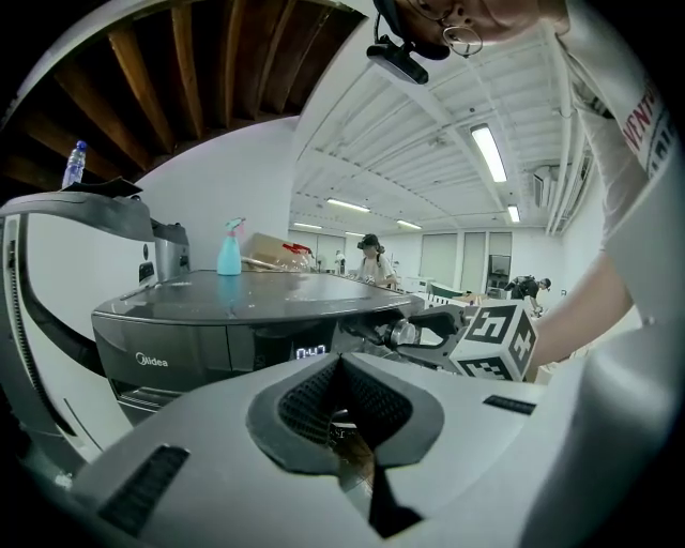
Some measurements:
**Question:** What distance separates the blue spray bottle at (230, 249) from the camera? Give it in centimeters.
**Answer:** Around 48 cm

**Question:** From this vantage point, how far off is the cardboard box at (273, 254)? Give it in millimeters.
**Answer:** Around 1425 mm

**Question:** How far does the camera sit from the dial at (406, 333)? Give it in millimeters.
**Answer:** Around 273 mm

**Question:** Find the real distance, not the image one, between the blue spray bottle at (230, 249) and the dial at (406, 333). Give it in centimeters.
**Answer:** Around 56 cm

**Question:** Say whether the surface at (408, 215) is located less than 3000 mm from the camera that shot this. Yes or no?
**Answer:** No

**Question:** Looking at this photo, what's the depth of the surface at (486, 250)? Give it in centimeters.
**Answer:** Around 377 cm

